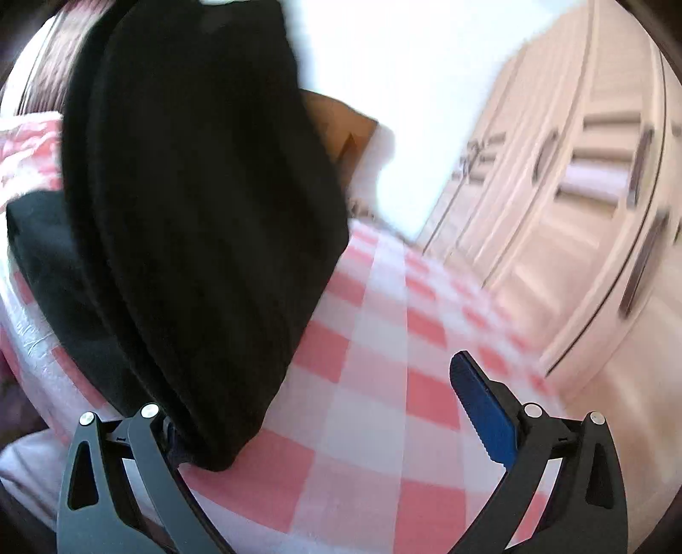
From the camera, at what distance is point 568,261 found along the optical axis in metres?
0.387

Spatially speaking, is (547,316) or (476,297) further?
(476,297)

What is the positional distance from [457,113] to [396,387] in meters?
1.904

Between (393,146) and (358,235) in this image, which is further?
(393,146)

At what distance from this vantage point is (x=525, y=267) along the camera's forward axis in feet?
1.752

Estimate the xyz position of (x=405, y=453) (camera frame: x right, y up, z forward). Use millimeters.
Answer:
(41, -113, 144)

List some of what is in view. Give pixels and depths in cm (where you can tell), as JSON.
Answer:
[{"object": "pink-and-white checked sheet", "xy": [384, 384], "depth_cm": 19.5}, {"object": "pants", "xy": [200, 222]}]

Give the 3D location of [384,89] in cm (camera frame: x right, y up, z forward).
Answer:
(28.7, 134.0, 144.3)

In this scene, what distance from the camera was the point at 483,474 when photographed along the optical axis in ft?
0.465

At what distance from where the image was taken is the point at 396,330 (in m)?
0.270

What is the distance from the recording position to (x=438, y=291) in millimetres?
428

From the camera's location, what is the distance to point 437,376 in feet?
0.751

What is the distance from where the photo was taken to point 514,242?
62.0 centimetres

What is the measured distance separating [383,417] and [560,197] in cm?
66.0

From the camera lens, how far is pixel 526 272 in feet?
1.723

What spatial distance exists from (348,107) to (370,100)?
0.569ft

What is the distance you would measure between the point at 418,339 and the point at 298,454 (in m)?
0.188

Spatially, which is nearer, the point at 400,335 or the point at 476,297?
the point at 400,335
